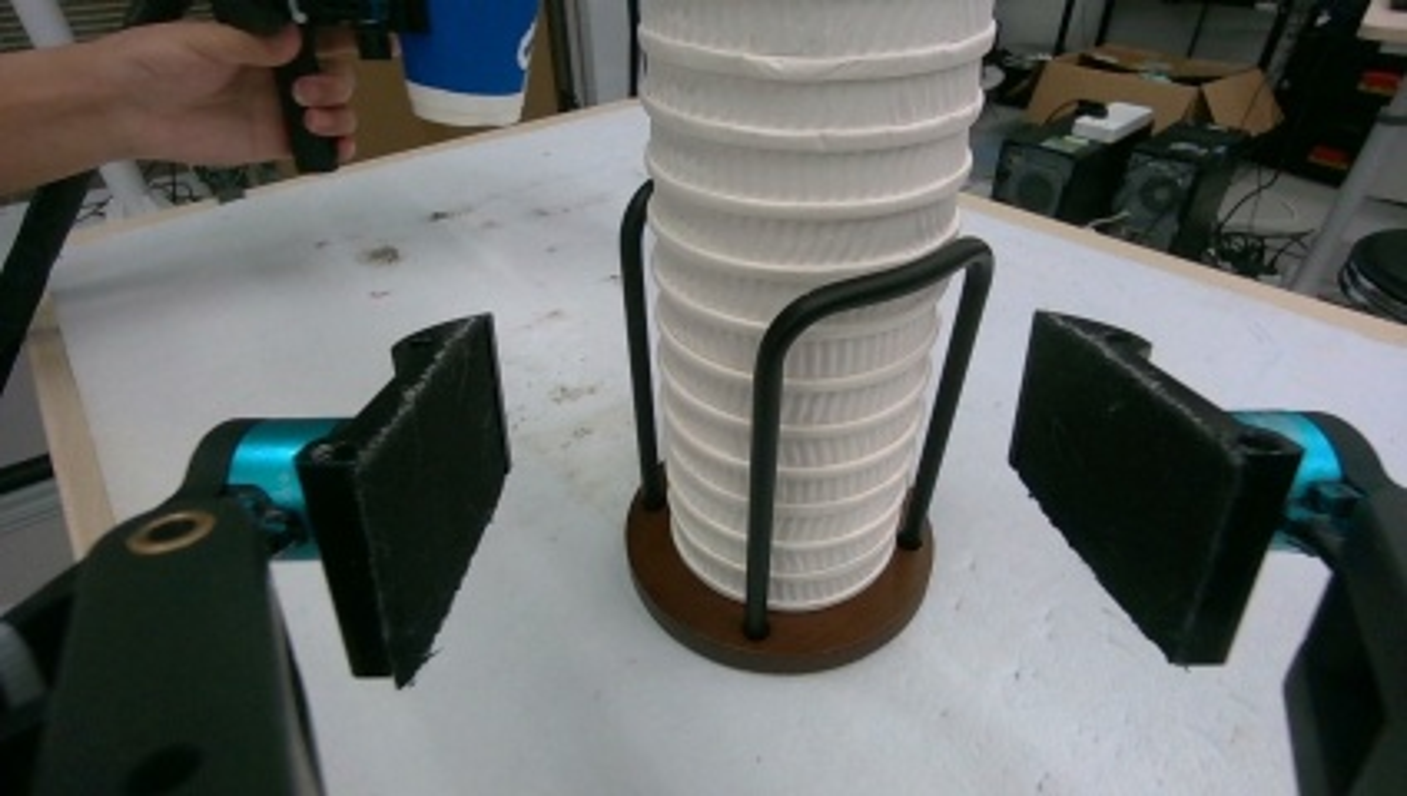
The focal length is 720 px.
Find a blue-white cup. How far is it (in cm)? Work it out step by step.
Location: (466, 58)
Endpoints: (406, 63), (529, 63)
Span in the image = 529 - 406 = 123 px
Physical span ≈ 6.0 cm
Depth = focal length · physical span / span in the image = 720 · 6.0 / 123 = 35.1 cm
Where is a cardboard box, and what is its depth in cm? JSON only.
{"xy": [1192, 91], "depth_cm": 207.4}
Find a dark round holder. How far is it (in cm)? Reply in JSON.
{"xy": [758, 638], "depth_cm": 21.5}
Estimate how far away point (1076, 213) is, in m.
1.575
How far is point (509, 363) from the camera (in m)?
0.359
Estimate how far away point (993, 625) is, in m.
0.232
